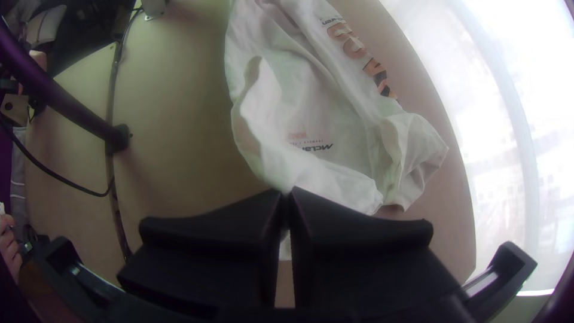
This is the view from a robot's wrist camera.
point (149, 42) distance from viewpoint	13.0 inches
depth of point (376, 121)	13.4 inches
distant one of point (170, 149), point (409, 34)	Point (409, 34)
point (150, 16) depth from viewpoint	13.7 inches
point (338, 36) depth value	15.7 inches
